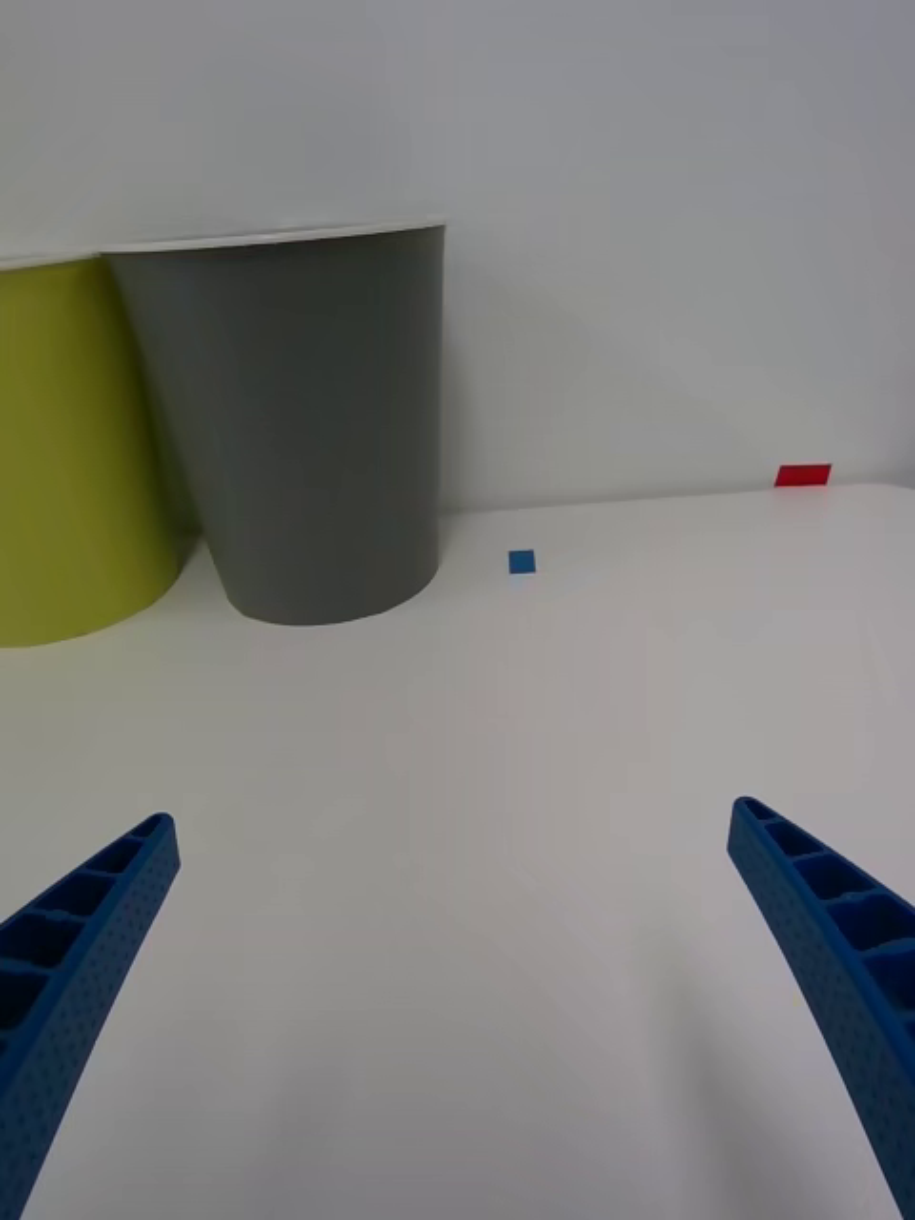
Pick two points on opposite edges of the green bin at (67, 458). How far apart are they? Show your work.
Real span: about 23.0 cm
Edge pixels: (95, 262), (95, 630)
Span in pixels = 630 - 262 = 368 px
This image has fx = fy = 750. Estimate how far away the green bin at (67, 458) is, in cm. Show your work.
Distance = focal length * real span / span in pixels = 750 * 23.0 / 368 = 46.9 cm
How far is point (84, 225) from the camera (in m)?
0.530
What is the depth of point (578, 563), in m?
0.541
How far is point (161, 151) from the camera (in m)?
0.506
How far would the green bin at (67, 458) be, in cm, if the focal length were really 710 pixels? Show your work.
Distance = focal length * real span / span in pixels = 710 * 23.0 / 368 = 44.4 cm
